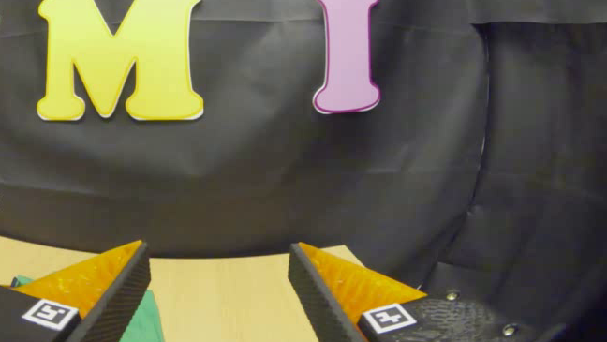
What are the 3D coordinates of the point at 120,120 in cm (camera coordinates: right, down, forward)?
(-34.5, -10.0, 48.5)

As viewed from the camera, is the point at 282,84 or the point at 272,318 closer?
the point at 272,318

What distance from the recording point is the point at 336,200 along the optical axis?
70.5 cm

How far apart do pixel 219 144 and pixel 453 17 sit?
2.293 ft

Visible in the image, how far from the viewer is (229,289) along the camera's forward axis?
533 mm

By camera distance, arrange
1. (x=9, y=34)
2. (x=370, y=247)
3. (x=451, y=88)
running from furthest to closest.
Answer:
(x=370, y=247), (x=451, y=88), (x=9, y=34)

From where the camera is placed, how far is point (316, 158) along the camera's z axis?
0.646 metres

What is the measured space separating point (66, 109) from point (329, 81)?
0.543 meters

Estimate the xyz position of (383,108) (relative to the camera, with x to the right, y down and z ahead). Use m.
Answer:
(0.187, -0.151, 0.656)

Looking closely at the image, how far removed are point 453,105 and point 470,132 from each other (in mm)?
104

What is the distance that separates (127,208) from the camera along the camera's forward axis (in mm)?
539

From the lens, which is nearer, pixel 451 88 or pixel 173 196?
pixel 173 196

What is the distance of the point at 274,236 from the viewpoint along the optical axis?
0.689 m

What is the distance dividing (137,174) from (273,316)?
0.400 m

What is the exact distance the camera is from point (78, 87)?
1.428 feet

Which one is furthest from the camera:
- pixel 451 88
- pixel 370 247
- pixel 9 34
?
pixel 370 247

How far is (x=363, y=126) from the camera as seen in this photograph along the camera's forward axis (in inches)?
25.77

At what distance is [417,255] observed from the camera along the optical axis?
83.3 cm

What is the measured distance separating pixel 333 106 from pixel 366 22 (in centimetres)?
22.7

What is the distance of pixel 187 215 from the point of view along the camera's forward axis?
1.937 feet

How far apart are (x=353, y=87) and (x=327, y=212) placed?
0.324 meters

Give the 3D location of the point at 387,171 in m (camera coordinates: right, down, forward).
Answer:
(0.203, 0.007, 0.709)
